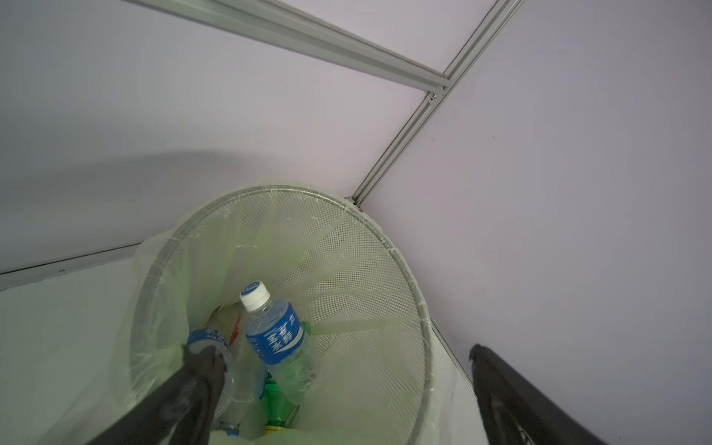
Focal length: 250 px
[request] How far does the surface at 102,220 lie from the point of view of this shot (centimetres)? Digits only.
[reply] 37.0
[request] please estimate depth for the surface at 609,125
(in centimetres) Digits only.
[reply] 42.6
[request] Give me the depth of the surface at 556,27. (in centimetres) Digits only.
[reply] 44.7
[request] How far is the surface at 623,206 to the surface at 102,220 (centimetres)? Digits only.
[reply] 84.4
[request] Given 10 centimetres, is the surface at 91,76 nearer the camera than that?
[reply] no
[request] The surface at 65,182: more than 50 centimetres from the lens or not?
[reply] no
